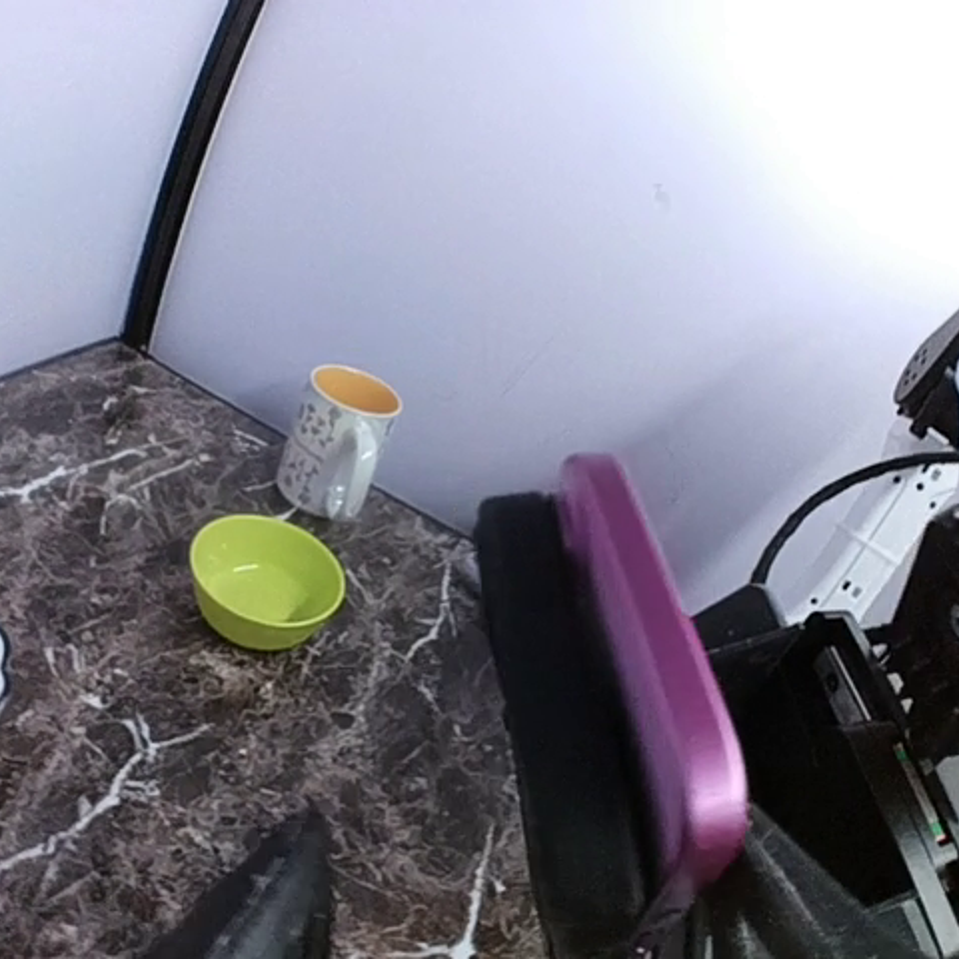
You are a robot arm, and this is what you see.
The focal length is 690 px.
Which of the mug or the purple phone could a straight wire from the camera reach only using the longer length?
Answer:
The mug
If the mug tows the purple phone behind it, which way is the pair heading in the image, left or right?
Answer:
Left
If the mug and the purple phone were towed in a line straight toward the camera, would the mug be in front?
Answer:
No
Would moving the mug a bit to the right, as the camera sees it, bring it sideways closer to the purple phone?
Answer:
Yes
